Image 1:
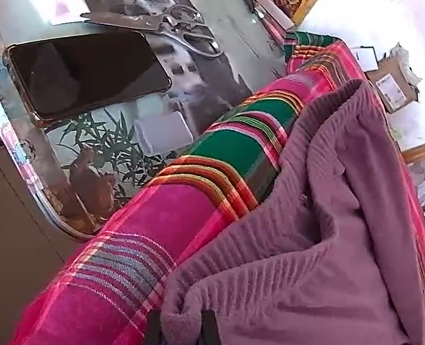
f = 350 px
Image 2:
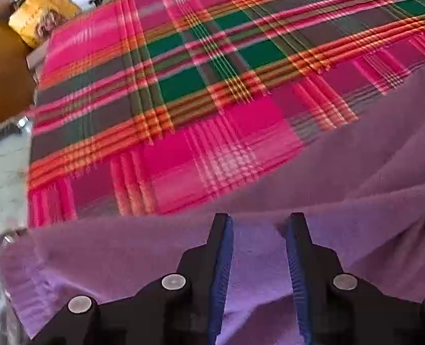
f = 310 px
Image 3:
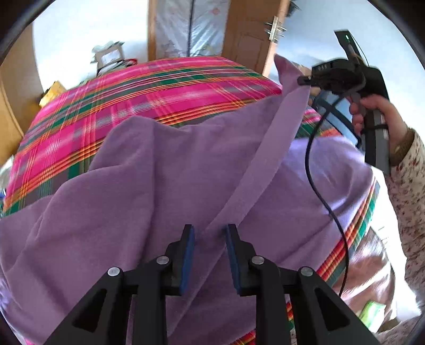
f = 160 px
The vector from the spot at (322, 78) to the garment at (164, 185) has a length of 0.30 meters.
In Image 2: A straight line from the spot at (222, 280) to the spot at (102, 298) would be 0.09 meters long.
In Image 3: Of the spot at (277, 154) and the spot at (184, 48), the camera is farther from the spot at (184, 48).
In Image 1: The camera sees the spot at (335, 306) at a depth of 0.20 meters.
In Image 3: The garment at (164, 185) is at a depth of 0.15 meters.
